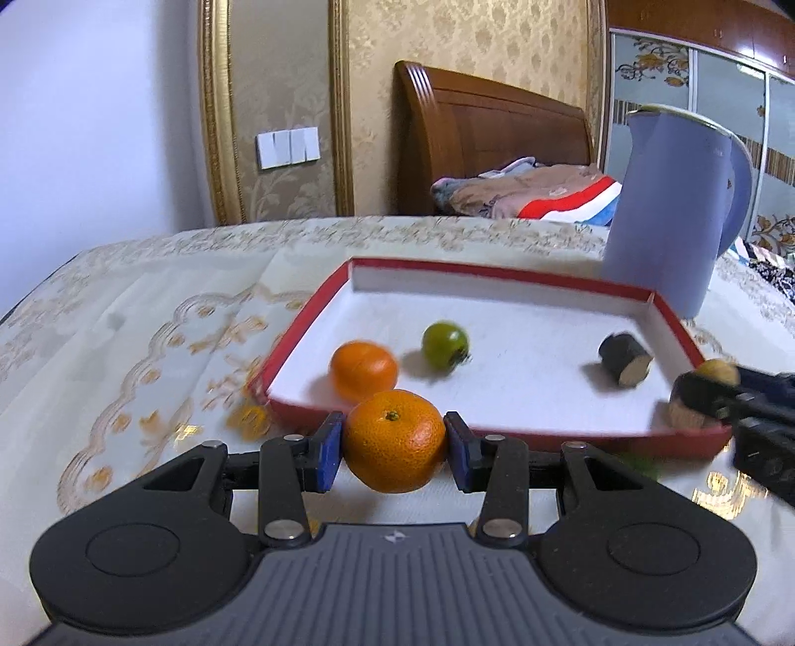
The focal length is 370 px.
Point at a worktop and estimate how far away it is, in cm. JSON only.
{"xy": [124, 318], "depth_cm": 33.2}
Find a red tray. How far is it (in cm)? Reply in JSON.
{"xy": [497, 276], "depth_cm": 34.3}
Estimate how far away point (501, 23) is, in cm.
120.5
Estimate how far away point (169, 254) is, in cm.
48.2
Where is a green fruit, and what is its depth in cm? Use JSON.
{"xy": [445, 344], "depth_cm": 25.8}
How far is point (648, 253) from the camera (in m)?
0.337
